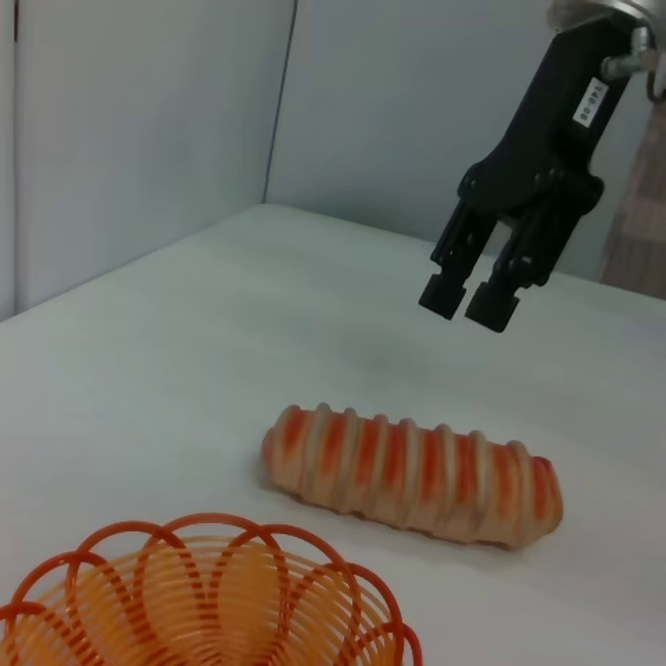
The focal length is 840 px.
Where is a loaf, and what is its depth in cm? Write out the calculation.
Position in the image: (412, 475)
Opposite edges: (263, 444), (562, 507)
Span in the image = √((562 - 263)² + (507 - 444)²) = 306 px
Actual span ≈ 14.3 cm
Distance = focal length · actual span / span in the image = 840 · 14.3 / 306 = 39.3 cm
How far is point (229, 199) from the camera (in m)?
0.830
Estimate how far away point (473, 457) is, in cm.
40.4
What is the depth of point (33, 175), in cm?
55.0
